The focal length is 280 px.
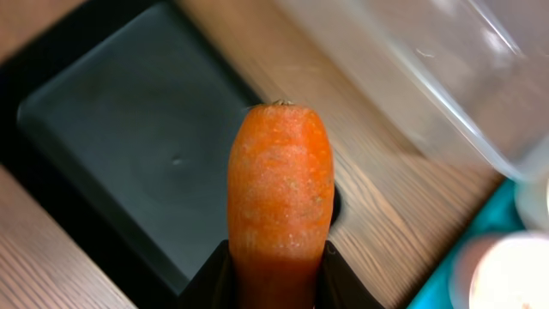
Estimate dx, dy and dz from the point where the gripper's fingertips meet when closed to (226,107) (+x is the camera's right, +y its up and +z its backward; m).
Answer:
(-0.045, 0.079, -0.170)

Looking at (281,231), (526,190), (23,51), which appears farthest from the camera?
(526,190)

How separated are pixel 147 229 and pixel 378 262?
0.23m

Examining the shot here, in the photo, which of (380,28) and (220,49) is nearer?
(220,49)

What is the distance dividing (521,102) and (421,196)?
0.521 ft

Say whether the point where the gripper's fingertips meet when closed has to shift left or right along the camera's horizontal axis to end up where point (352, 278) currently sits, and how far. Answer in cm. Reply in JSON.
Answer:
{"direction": "right", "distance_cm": 2.0}

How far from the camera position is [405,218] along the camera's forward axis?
0.947 feet

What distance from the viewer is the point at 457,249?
0.944 ft

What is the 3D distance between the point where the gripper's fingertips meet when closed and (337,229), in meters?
0.20

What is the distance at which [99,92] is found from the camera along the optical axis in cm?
25.1

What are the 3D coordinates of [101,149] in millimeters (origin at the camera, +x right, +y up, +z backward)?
(-158, 5, -251)

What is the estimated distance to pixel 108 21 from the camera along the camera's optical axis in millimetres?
252

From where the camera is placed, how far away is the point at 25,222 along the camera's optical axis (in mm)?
243

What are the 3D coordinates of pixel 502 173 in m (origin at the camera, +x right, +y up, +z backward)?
(0.249, -0.020, -0.303)

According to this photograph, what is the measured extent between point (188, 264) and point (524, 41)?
0.43 meters

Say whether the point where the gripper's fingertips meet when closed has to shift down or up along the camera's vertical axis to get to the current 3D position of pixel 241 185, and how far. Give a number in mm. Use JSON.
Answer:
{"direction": "up", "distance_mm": 25}

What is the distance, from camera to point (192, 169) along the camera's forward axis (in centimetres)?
26.1

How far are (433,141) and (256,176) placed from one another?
0.907 ft

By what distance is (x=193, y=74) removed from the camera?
26.2cm

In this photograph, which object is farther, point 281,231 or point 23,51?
point 23,51

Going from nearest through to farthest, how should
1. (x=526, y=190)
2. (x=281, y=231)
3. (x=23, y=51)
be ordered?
(x=281, y=231), (x=23, y=51), (x=526, y=190)

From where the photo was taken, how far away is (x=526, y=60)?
307 millimetres

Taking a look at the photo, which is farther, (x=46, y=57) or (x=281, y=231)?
(x=46, y=57)

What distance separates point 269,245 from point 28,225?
10.84 inches

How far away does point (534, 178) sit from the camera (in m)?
0.27

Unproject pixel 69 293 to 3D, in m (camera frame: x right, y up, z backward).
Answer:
(-0.185, -0.124, -0.247)

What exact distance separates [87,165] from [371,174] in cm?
27.0
